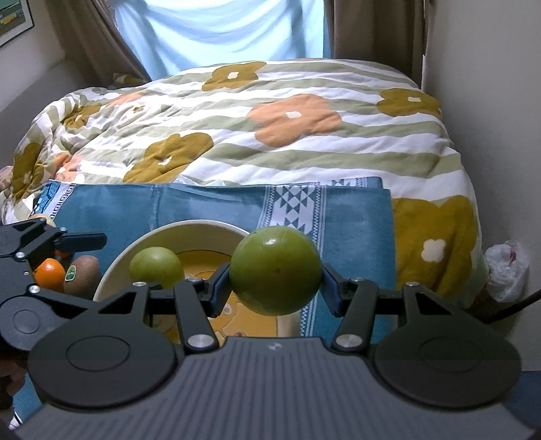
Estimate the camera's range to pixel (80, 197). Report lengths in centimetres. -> The depth is 35.6 centimetres.
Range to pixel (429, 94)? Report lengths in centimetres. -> 95.3 centimetres or so.
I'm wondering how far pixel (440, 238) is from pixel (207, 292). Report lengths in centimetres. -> Roughly 45.2 centimetres.
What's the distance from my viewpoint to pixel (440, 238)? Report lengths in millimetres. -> 396 millimetres.
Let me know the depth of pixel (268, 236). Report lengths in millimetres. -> 119 millimetres.
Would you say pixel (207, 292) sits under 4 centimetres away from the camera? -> No.
